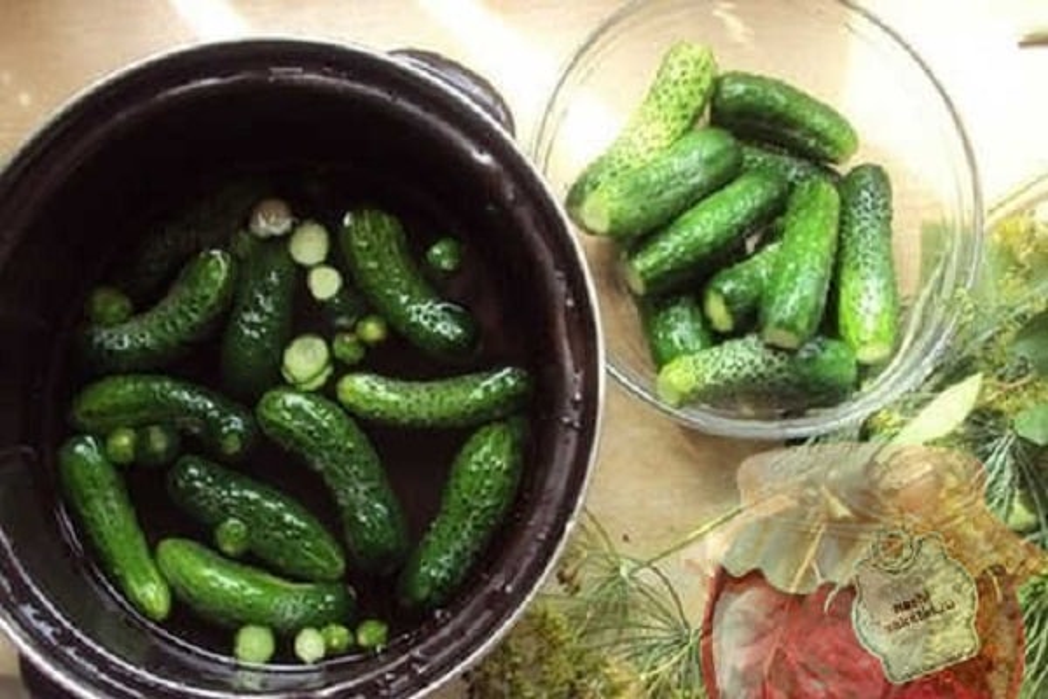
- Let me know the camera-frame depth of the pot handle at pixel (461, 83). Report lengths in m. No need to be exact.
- Roughly 1.60m.
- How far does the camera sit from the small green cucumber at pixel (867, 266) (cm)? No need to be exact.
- Roughly 168cm.
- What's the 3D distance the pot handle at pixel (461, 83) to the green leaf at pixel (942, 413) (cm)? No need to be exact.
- Roughly 29cm.
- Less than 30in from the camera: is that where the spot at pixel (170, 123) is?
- No.
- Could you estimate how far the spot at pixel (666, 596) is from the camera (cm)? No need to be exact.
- Roughly 169cm.
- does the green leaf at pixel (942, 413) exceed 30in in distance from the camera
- Yes.
